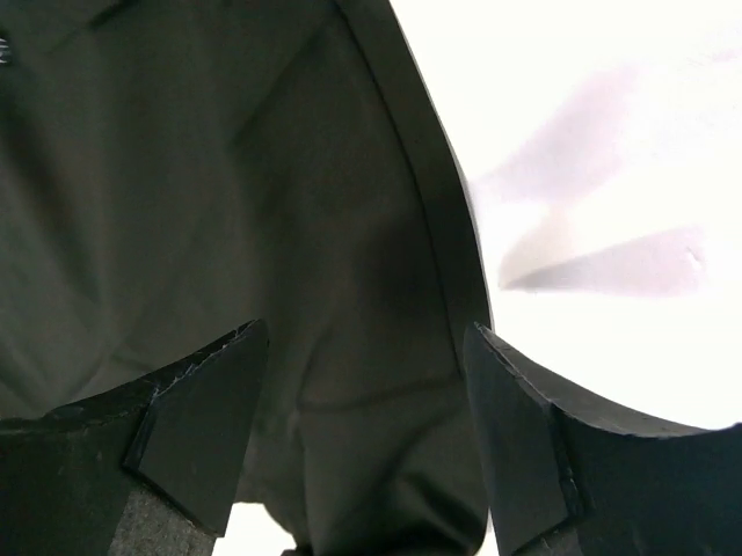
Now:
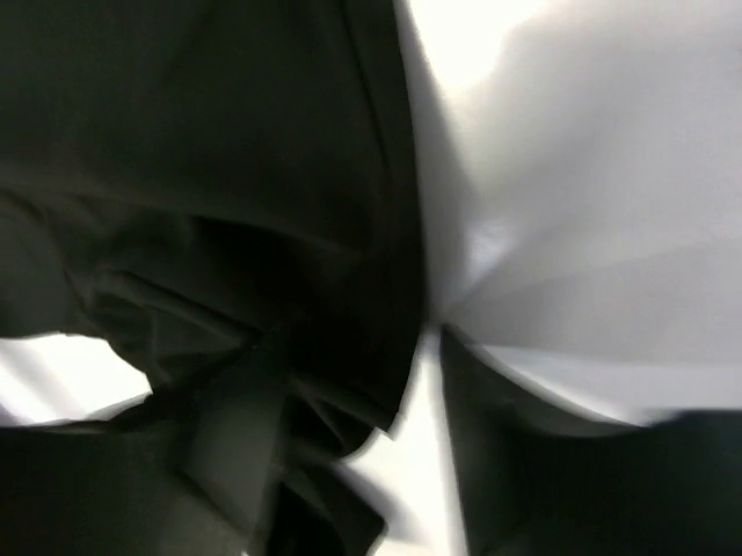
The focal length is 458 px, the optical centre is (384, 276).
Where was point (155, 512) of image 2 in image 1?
on the gripper
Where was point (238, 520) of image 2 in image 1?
on the gripper
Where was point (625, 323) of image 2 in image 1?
hidden
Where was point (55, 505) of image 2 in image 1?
on the gripper
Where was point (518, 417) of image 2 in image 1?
on the gripper
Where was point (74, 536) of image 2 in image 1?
on the gripper
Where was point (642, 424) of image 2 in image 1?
on the gripper
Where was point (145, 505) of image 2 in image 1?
on the gripper
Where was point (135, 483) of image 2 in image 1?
on the gripper
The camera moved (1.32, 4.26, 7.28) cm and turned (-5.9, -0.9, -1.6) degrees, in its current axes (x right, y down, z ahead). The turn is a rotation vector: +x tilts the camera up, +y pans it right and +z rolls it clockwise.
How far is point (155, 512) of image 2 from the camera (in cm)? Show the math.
In image 1: it moves with the camera, so can't triangulate
Depth by eye ≈ 6.0 cm
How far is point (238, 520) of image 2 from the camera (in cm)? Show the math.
In image 1: it moves with the camera, so can't triangulate
Depth by eye ≈ 8.7 cm
